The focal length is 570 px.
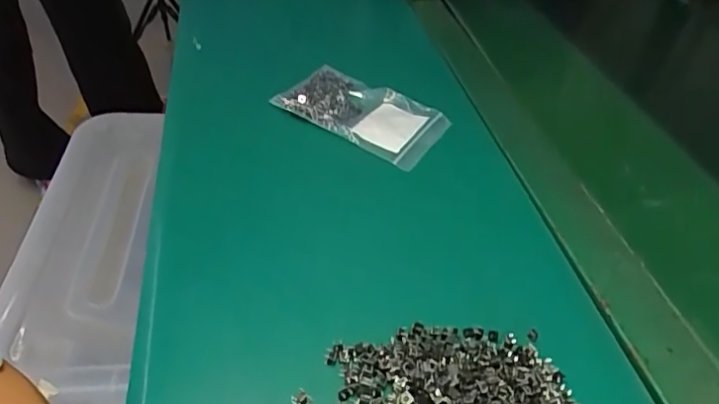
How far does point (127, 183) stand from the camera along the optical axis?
968mm

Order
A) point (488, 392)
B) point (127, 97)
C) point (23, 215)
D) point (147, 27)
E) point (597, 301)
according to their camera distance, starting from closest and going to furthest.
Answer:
point (488, 392)
point (597, 301)
point (127, 97)
point (23, 215)
point (147, 27)

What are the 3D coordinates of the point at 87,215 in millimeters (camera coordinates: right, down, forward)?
(-442, 22, 923)

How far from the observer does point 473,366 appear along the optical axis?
334 millimetres

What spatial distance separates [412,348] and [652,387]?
145 mm

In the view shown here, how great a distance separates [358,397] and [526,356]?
10.7 cm

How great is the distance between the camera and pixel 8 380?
1.085 feet

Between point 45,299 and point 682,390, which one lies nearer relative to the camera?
point 682,390

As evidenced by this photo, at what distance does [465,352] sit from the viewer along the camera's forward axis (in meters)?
0.344

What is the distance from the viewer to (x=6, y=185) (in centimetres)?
153.7

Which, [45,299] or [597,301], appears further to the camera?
[45,299]

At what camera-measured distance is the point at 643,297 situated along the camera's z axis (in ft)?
1.229

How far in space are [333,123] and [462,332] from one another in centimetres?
24.8

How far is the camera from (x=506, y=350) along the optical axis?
0.352m

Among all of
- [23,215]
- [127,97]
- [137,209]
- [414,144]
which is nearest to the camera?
[414,144]

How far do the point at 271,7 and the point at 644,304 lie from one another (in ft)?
2.037

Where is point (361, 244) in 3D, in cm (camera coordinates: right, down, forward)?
(0.3, 4.9, 66.1)

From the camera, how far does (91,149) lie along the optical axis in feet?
3.537

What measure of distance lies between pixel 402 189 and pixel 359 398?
0.256 meters

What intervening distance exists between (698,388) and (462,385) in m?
0.154

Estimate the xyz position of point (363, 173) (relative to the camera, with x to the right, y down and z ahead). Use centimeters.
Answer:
(0.4, -2.8, 56.5)

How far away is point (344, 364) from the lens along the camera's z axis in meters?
0.336

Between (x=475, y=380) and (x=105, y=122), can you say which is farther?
(x=105, y=122)
